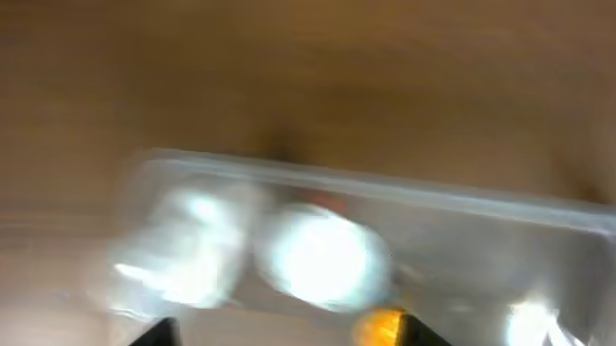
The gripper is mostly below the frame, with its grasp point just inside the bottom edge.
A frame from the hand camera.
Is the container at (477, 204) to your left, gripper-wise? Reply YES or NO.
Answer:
NO.
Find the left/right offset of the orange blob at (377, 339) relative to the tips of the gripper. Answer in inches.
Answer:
Right: 2.5 in.
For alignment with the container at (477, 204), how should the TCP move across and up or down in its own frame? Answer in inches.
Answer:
Right: 5.1 in; down: 1.8 in.
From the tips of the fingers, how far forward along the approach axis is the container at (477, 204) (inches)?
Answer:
6.5 in.
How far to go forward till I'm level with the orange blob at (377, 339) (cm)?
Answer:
13.9 cm.
